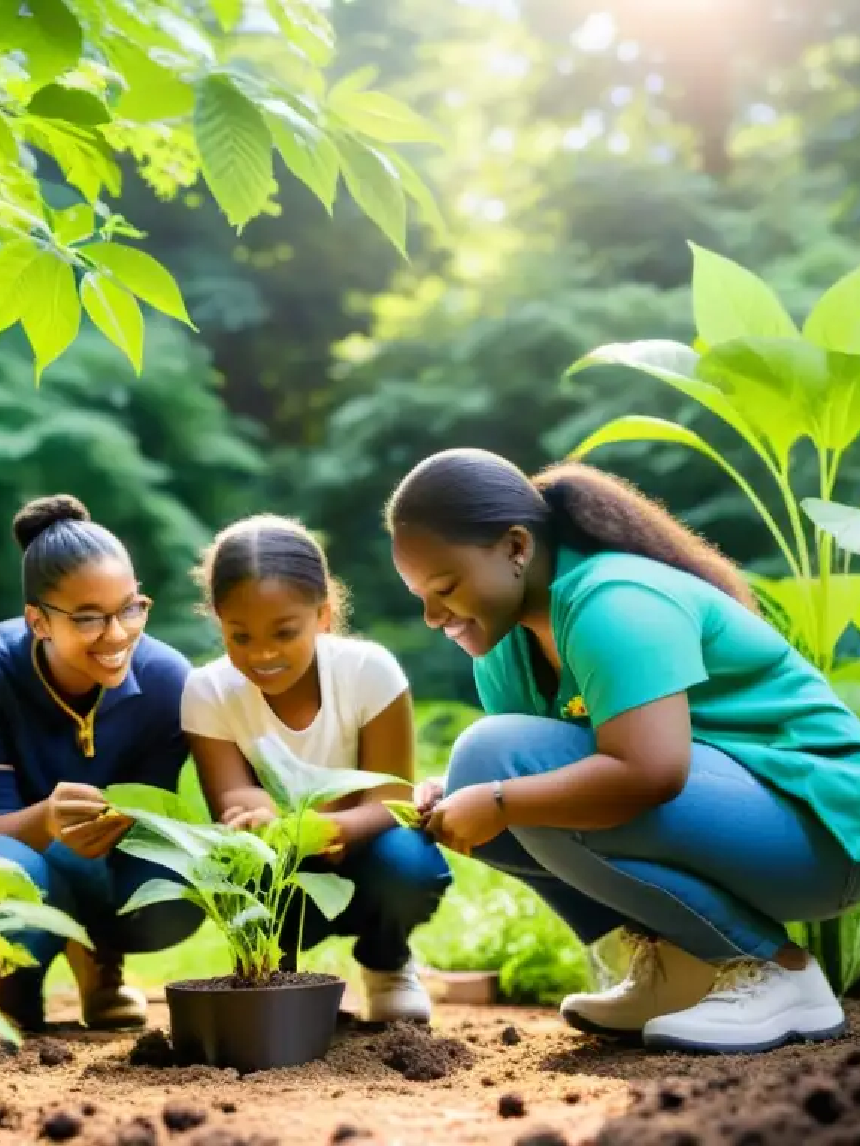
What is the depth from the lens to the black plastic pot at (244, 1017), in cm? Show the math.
Opposite edges: (169, 1028), (337, 1019)
Actual size parallel to the image plane ≈ 24.8 cm
Size in pixels = √((337 - 169)² + (1028 - 1019)²) = 168 px
Focal length ≈ 1380 px
Distance from the camera = focal length × actual size / size in pixels = 1380 × 24.8 / 168 = 203.7 cm
